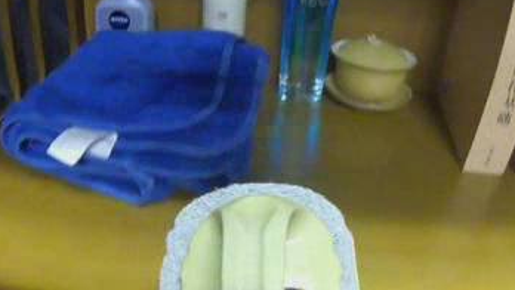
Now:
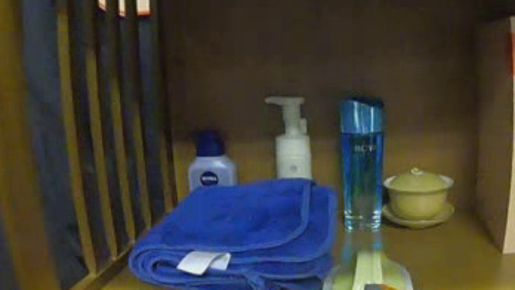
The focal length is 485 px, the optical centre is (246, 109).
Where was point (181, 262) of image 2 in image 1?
[53, 143]
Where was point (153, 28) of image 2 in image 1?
out of view
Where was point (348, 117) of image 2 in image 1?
out of view
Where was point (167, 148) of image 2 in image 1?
out of view
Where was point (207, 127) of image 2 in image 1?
out of view
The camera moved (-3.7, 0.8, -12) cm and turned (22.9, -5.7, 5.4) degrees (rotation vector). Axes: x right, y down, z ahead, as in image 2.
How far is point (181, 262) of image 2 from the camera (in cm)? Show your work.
Match in image 1: (53, 143)
Lens distortion: too large to triangulate
Depth by eye ~ 41.1 cm
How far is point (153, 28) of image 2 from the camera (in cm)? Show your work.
Match in image 1: out of view, so can't triangulate
Depth by eye ~ 64.0 cm
